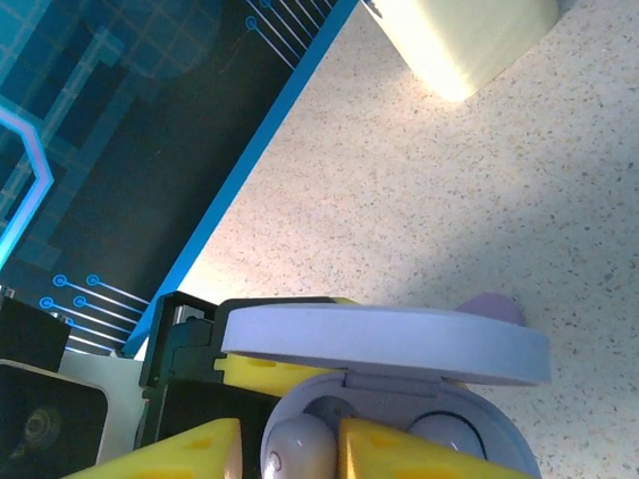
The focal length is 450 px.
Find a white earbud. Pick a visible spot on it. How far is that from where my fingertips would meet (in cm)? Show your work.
Where the fingertips would meet: pixel (290, 442), depth ~ 9.3 cm
White earbud: pixel (301, 453), depth ~ 9.1 cm
Ahead = object depth - fingertip depth = 9.1 - 9.3 = -0.2 cm
Right of the fingertips ~ 0.2 cm
Down from the fingertips ~ 0.2 cm
Total distance = sqrt(ahead**2 + right**2 + down**2) = sqrt((-0.2)**2 + 0.2**2 + 0.2**2) = 0.3 cm
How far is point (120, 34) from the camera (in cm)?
54.4
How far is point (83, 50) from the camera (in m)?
0.53
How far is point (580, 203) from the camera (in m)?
0.32
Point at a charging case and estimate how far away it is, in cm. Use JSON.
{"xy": [397, 362], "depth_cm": 6.2}
